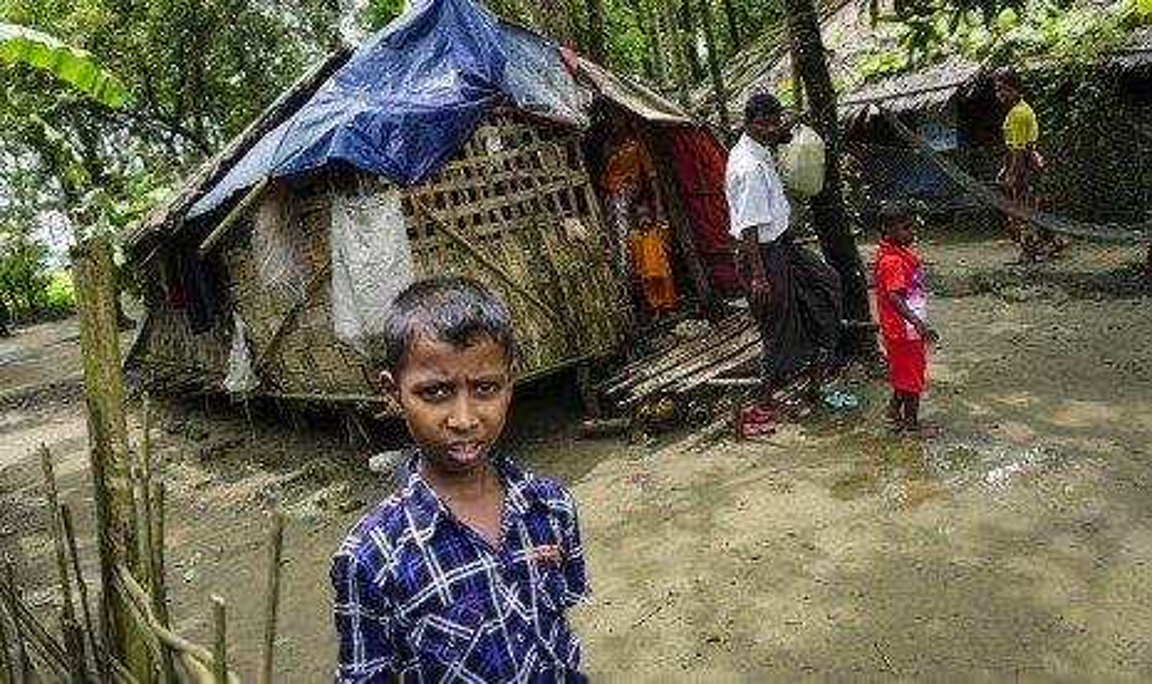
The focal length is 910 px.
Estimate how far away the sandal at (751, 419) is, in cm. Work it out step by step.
Edges: (724, 422), (772, 417)
Actual size ≈ 29.4 cm
Size in pixels = √((772 − 724)² + (422 − 417)²) = 48 px
Distance = focal length × actual size ÷ size in pixels = 910 × 29.4 ÷ 48 = 557.4 cm
